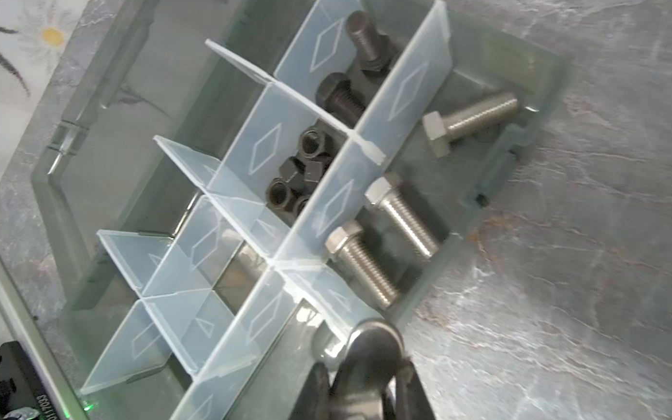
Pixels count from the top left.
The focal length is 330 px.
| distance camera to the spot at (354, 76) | 0.22 meters |
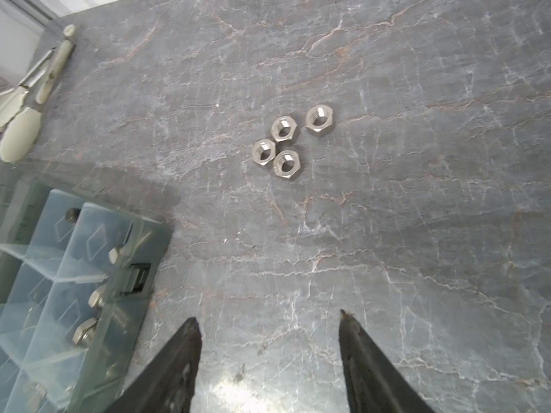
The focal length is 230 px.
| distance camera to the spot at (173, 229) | 0.25 meters |
